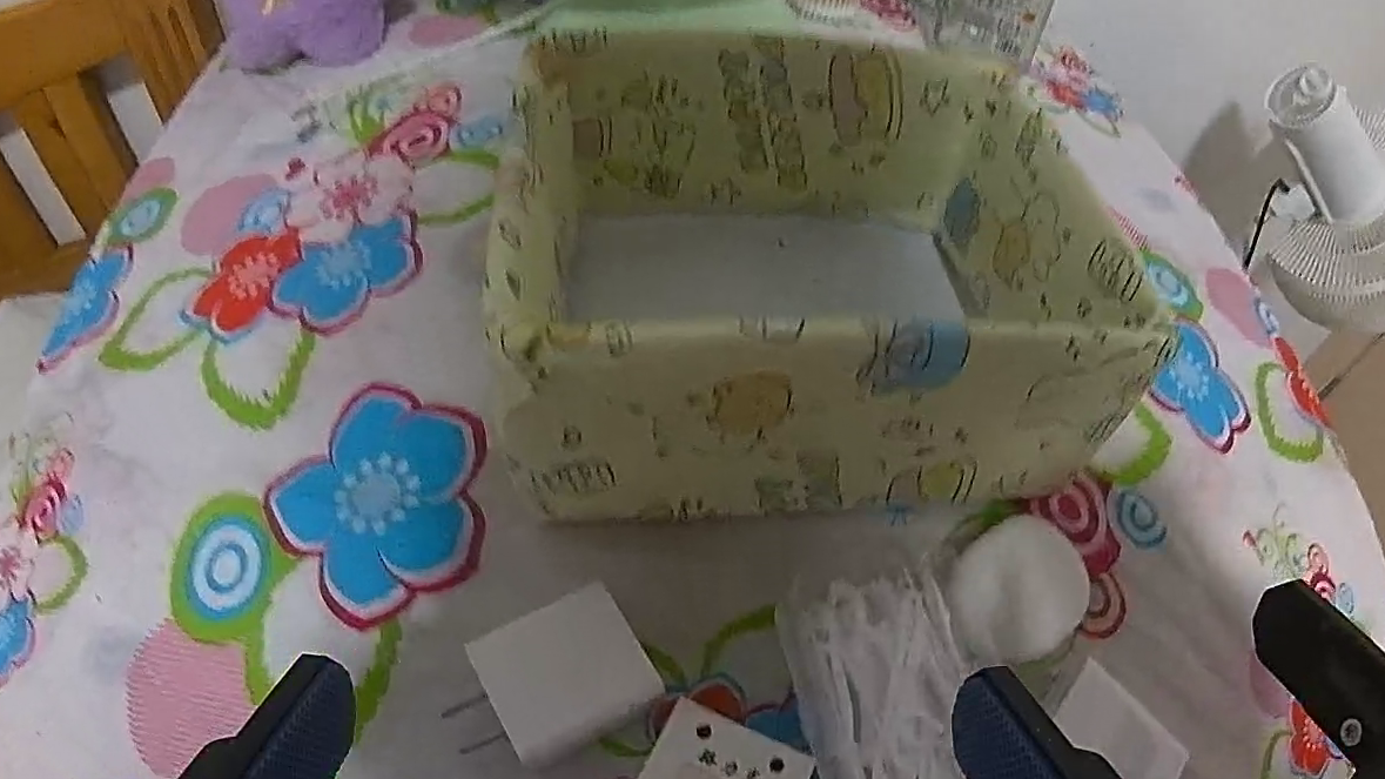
Tell me if the white charger near (565, 675) is wider than 21 millimeters. Return a boolean.
true

what's the real distance the white charger near (565, 675) to the yellow cartoon-print fabric box near (688, 415)
I need it in millimetres. Leave out the unit.
81

